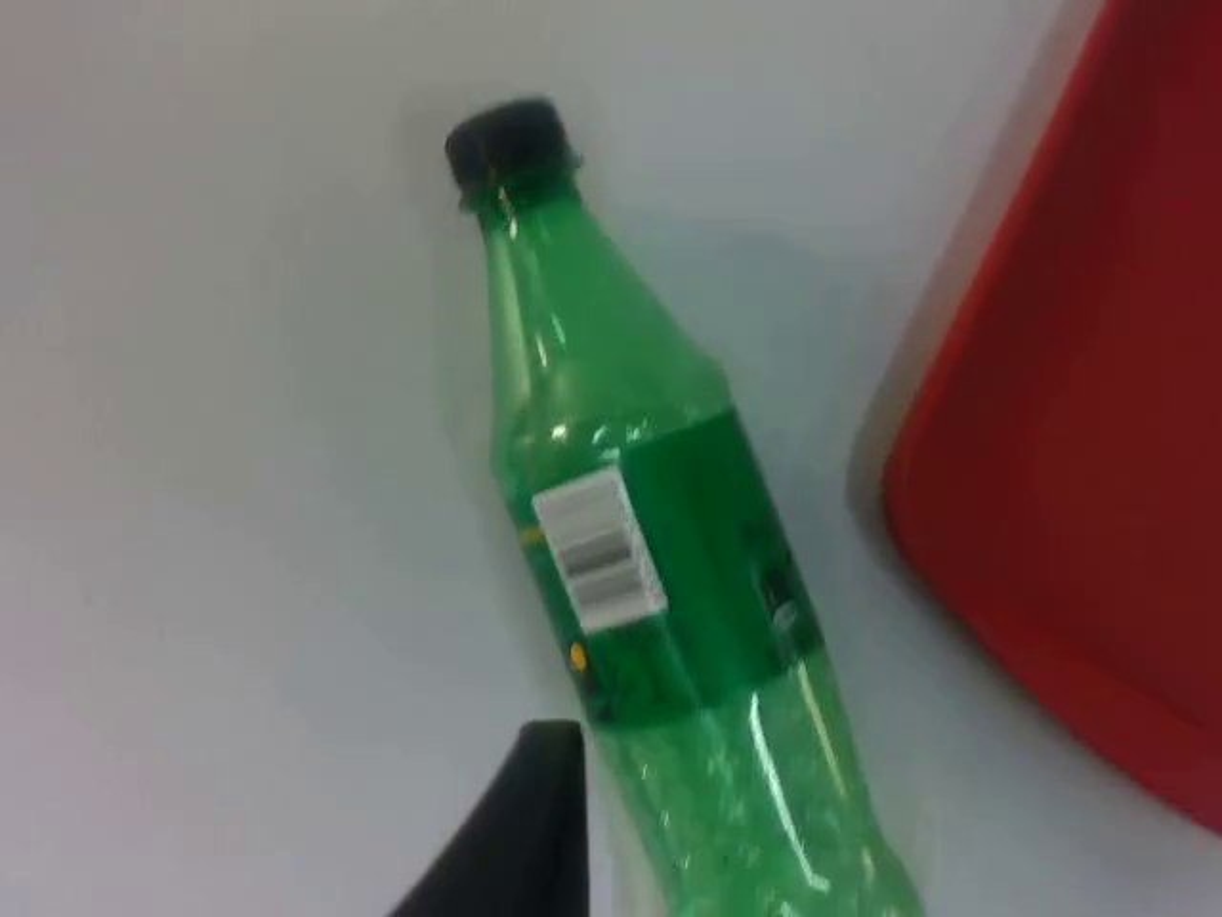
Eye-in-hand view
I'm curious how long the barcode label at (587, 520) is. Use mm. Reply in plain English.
That's around 34 millimetres.

